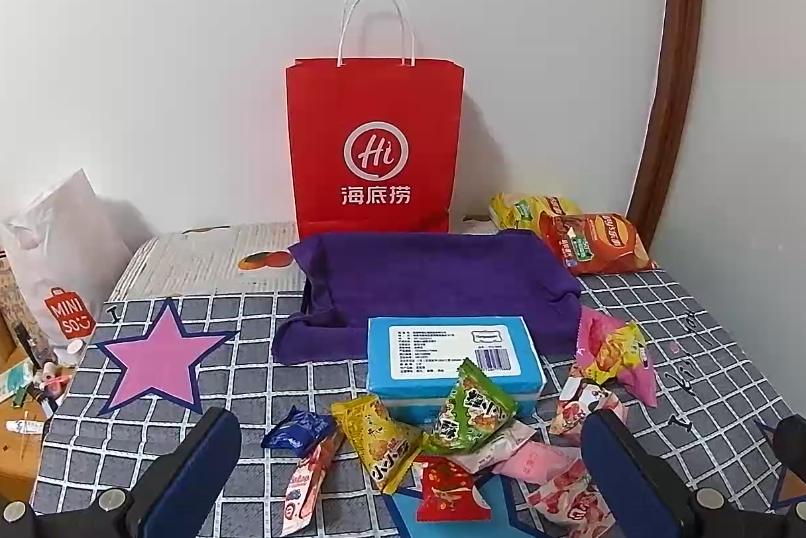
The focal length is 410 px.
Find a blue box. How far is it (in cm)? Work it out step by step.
Position in the image: (417, 356)
Edge pixels: (368, 371), (542, 369)
Span in pixels = sqrt((542 - 368)**2 + (371 - 369)**2) = 174 px
Actual span ~ 15.5 cm
Depth = focal length * actual span / span in pixels = 410 * 15.5 / 174 = 36.5 cm
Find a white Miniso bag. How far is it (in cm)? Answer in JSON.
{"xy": [67, 255], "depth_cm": 44.7}
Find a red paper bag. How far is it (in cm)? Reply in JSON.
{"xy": [372, 126], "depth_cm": 48.5}
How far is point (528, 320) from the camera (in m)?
0.485
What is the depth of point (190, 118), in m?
0.526
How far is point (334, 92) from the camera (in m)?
0.449
